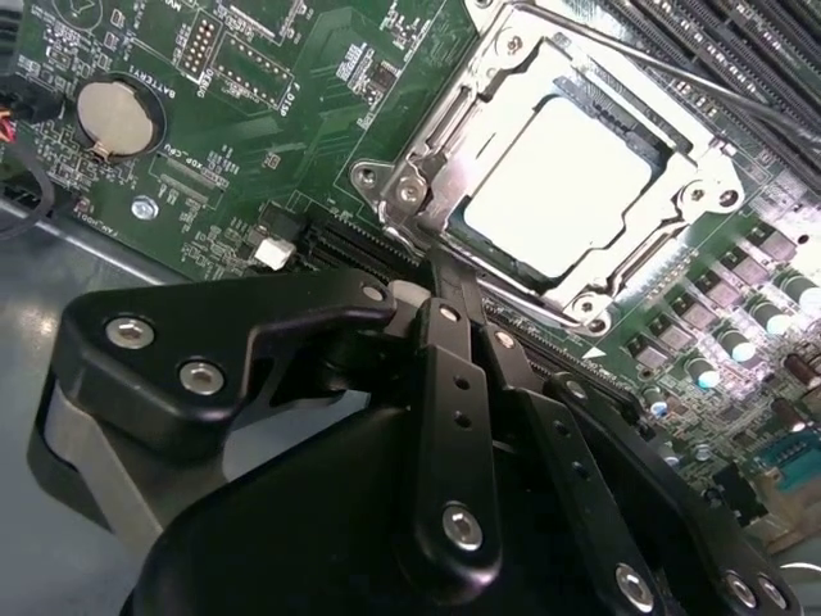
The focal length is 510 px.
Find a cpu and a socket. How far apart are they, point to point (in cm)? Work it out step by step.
Cpu: pixel (571, 180), depth ≈ 14.4 cm
Socket: pixel (552, 159), depth ≈ 14.1 cm
Difference in the image plane ≈ 0.8 cm
Depth difference = 14.4 - 14.1 = 0.3 cm
Distance = √(difference in the image plane² + depth difference²) = √(0.8² + 0.3²) = 0.9 cm
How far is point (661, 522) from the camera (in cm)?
9.1
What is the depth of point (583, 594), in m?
0.064
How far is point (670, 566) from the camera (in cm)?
8.6
